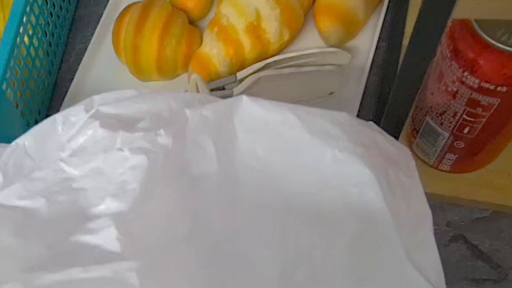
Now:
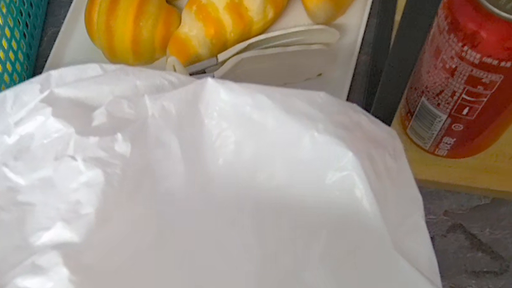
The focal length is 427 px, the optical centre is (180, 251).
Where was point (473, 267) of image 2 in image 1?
[473, 275]
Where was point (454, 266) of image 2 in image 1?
[456, 273]
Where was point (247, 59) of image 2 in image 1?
[264, 77]
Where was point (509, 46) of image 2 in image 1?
[505, 73]
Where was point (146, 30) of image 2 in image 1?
[170, 48]
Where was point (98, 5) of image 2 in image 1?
[126, 25]
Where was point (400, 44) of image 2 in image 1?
[406, 69]
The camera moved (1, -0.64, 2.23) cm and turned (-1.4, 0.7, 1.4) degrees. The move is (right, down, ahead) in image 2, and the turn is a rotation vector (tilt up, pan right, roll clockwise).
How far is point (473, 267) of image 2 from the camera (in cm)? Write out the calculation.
Same point in image 1: (473, 275)
Lens distortion: small
Without the rotation = (473, 275) rotated by (1.4, -0.7, -1.4) degrees = (466, 257)
Shift in y = 257 − 267 = -10 px
Pixels from centre = 257 − 251 = 6 px
Depth = (focal length × move down − pixels from centre × move ahead) / shift = (427 × (-0.64) − 6 × 2.23) / (-10) = (-273.28 − 13.38) / (-10) = -286.66 / (-10) = 28.7 cm
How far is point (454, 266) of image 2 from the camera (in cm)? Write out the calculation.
Same point in image 1: (456, 273)
Lens distortion: small
Without the rotation = (456, 273) rotated by (1.4, -0.7, -1.4) degrees = (449, 256)
Shift in y = 256 − 266 = -10 px
Pixels from centre = 256 − 251 = 5 px
Depth = (focal length × move down − pixels from centre × move ahead) / shift = (427 × (-0.64) − 5 × 2.23) / (-10) = (-273.28 − 11.15) / (-10) = -284.43 / (-10) = 28.4 cm
